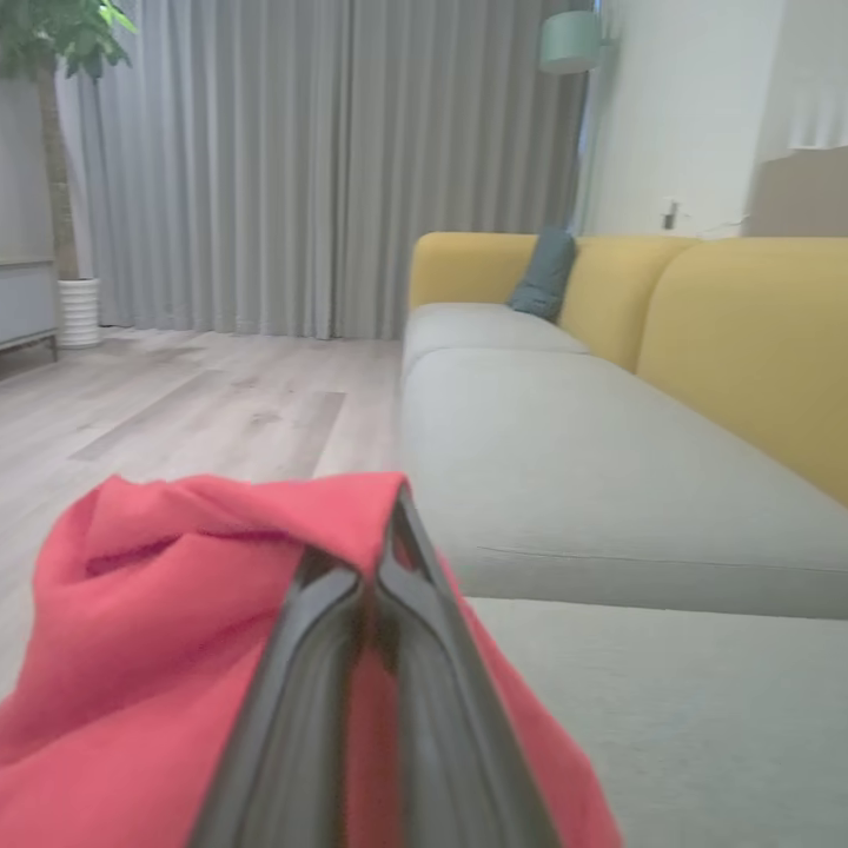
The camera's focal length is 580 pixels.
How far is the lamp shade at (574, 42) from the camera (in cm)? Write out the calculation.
True span ≈ 27.8 cm
Endpoints: (541, 42), (601, 42)
Span in pixels = 601 - 541 = 60 px
Distance = focal length · true span / span in pixels = 580 · 27.8 / 60 = 268.7 cm
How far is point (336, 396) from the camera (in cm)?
241.6
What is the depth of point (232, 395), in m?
2.389
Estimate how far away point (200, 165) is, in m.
3.514
